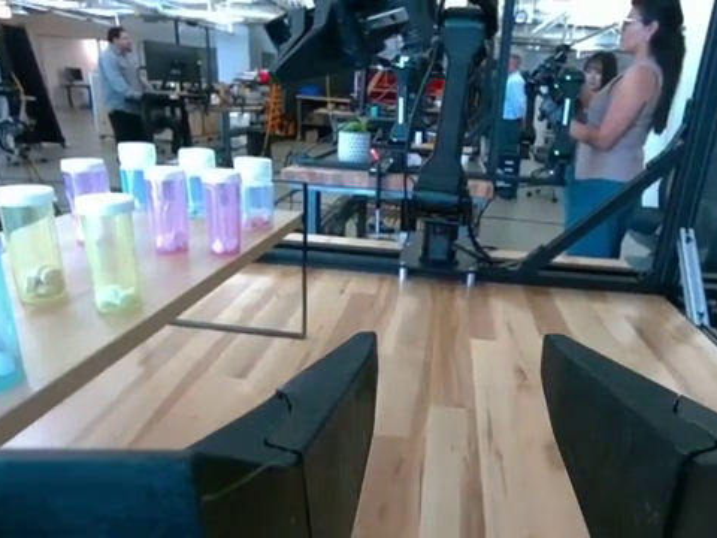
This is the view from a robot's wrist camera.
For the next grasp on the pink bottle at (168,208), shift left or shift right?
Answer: Left.
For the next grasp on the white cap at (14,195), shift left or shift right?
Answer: Left.
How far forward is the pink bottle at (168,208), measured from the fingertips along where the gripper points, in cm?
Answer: 24.7 cm.
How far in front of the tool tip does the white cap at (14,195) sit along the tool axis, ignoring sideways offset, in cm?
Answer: 14.9 cm.
